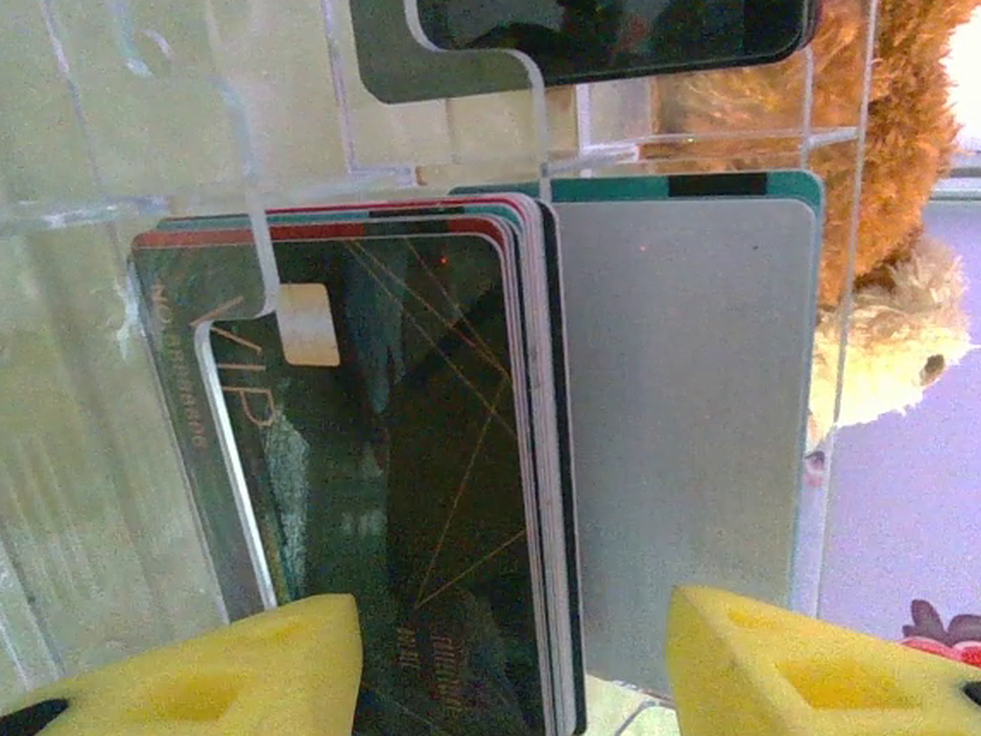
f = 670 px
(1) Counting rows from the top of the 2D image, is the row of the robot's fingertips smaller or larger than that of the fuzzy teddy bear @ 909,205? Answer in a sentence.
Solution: The row number is larger for the robot's fingertips.
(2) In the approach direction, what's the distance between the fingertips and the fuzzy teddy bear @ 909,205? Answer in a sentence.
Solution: Ignoring sideways offset, the fuzzy teddy bear @ 909,205 is ahead of the fingertips along the gripper's pointing direction by 13.5 cm.
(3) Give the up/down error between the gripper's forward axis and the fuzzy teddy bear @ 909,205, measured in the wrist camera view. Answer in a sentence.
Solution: The gripper's vertical error to the fuzzy teddy bear @ 909,205, expressed in its own frame, is 3.0 cm up.
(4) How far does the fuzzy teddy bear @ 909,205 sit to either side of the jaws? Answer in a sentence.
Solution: The off-center distance of the fuzzy teddy bear @ 909,205 from the gripper centerline is 12.3 cm right.
